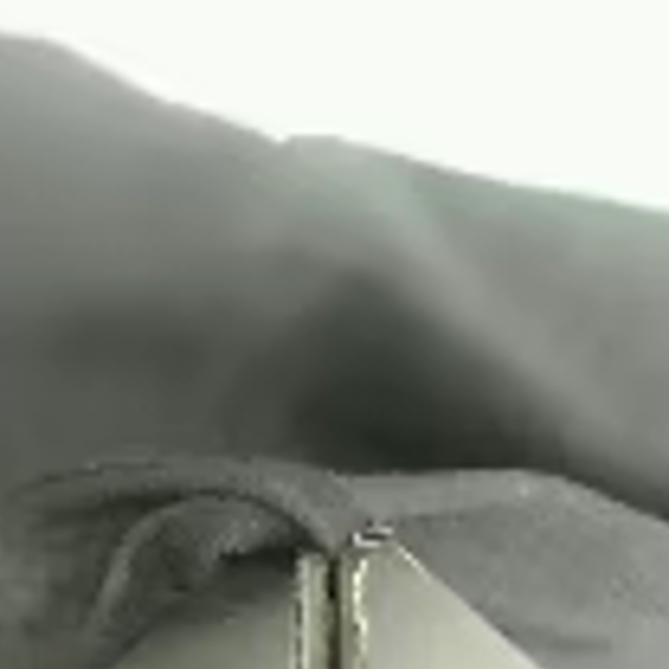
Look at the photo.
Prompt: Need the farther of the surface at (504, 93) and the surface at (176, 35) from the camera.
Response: Between the surface at (176, 35) and the surface at (504, 93), the one that lies farther from the camera is the surface at (504, 93).

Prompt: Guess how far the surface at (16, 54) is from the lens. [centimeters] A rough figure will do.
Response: Relative to the camera, the surface at (16, 54) sits at a depth of 20 cm.

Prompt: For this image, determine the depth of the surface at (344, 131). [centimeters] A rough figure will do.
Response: The surface at (344, 131) has a depth from the camera of 24 cm.

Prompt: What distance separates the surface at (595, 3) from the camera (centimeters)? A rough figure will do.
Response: The surface at (595, 3) sits 26 cm from the camera.

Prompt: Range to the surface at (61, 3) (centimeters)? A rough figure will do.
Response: From the lens, the surface at (61, 3) is about 20 cm away.

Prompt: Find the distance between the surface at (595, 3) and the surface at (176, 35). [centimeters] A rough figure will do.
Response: In the real scene, the surface at (595, 3) and the surface at (176, 35) are separated by 8 cm, point to point.

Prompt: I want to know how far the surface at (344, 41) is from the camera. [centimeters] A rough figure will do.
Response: The surface at (344, 41) sits 23 cm from the camera.

